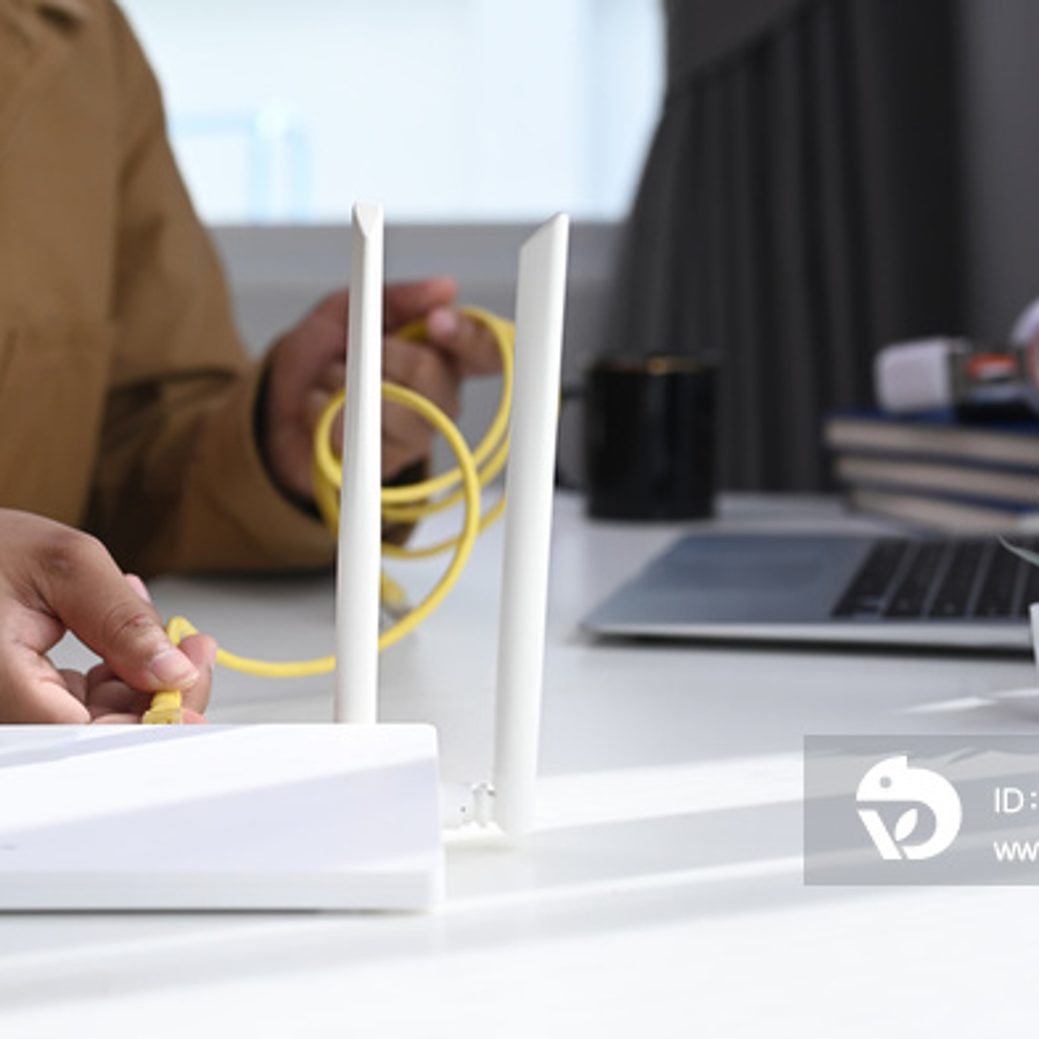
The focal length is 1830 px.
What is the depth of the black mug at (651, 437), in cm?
130.9
